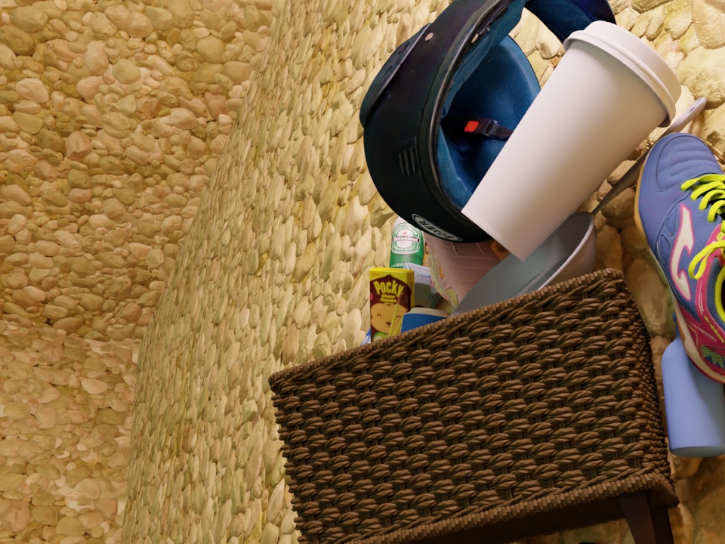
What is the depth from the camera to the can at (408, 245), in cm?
109.1
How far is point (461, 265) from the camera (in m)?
0.837
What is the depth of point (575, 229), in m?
0.678
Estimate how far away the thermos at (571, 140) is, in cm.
68.4
